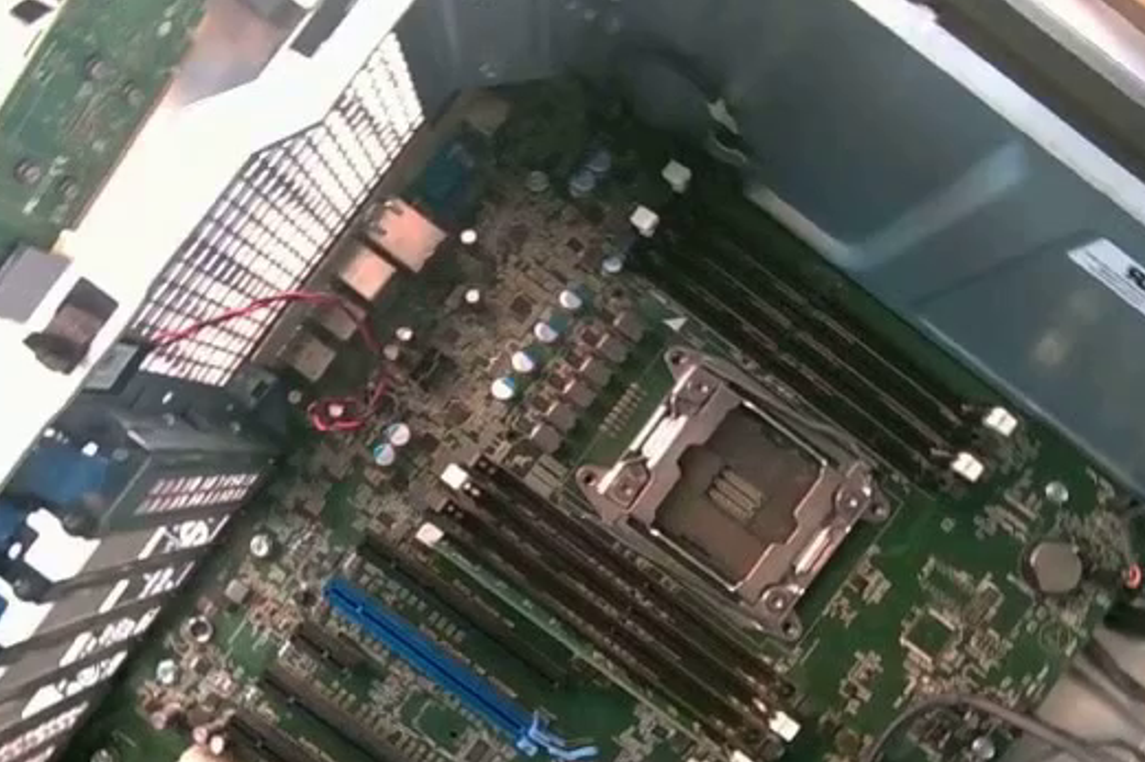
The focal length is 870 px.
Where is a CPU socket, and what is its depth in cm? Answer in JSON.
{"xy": [735, 486], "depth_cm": 32.7}
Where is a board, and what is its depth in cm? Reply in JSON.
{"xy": [926, 607], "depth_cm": 33.0}
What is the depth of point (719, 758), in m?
0.302
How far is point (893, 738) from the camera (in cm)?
32.7
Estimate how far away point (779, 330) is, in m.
0.324
